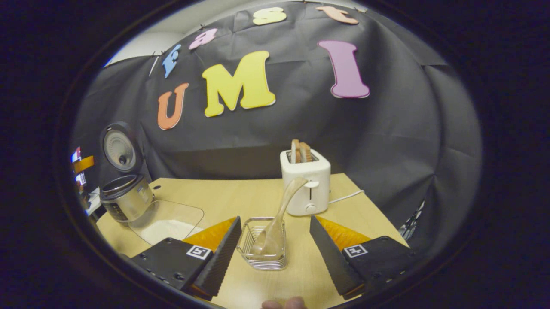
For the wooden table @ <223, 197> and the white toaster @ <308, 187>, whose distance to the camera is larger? the wooden table
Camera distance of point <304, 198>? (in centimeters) 34.7 centimeters
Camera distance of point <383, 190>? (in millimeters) 482 millimeters
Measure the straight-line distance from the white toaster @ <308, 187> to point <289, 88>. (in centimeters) 40.3 centimeters
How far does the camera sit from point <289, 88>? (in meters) 0.444 meters
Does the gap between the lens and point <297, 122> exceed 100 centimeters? no
